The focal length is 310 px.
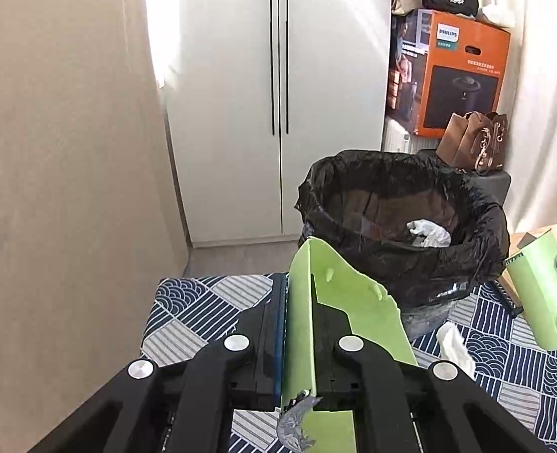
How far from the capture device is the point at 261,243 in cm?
170.8

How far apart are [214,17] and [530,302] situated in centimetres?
133.6

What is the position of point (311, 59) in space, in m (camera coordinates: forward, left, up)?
(1.153, -0.137, 0.702)

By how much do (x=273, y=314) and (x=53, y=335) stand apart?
20.86 inches

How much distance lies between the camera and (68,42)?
439 millimetres

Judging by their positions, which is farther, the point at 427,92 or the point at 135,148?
the point at 427,92

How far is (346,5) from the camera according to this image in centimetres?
101.5

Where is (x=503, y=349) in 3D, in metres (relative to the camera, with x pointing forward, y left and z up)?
(0.334, -0.326, -0.189)

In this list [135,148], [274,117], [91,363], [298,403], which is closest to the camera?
[298,403]

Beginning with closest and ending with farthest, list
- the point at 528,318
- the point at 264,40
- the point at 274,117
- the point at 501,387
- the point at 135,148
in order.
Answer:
1. the point at 501,387
2. the point at 528,318
3. the point at 135,148
4. the point at 264,40
5. the point at 274,117

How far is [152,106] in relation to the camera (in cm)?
104.0

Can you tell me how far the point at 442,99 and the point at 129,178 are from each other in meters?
1.17

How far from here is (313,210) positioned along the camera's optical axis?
0.34 meters

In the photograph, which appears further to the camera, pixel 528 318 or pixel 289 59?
pixel 289 59

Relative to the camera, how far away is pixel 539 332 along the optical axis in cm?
33.3

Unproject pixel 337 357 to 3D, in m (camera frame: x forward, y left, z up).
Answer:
(0.077, -0.016, -0.036)

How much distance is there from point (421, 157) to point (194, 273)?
52.26 inches

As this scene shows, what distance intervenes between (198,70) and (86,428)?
131.7cm

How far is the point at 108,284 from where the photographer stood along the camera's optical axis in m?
0.66

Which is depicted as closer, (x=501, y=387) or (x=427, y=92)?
(x=501, y=387)

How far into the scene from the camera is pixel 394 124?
128.8cm

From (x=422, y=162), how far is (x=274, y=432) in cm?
42.2

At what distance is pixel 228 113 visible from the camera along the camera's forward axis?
1.26m
